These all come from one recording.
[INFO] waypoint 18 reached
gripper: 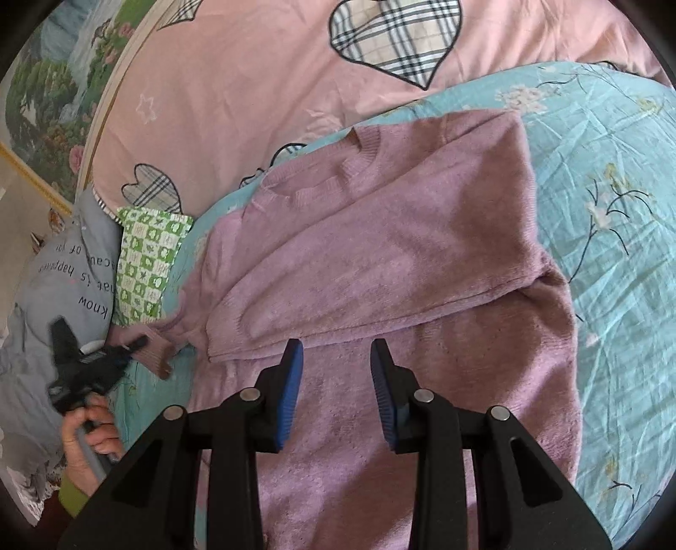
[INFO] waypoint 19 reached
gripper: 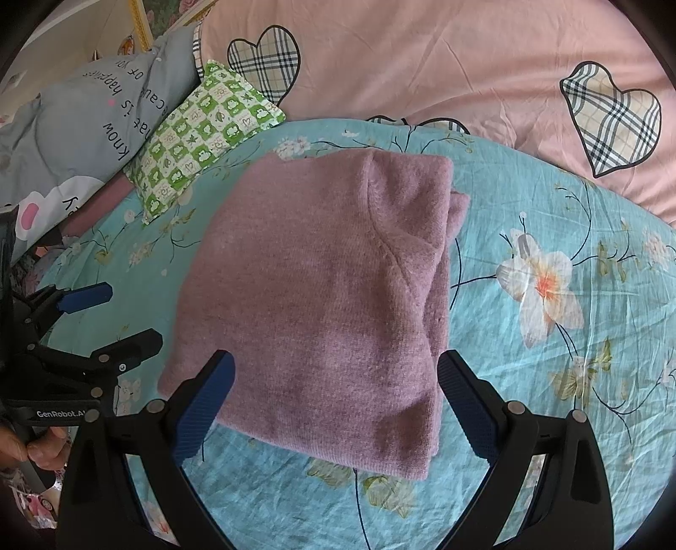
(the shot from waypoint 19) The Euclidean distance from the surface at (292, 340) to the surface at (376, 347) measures 1.9 in.
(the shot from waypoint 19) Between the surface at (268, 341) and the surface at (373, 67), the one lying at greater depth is the surface at (373, 67).
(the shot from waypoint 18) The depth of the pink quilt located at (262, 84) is 11.3 in.
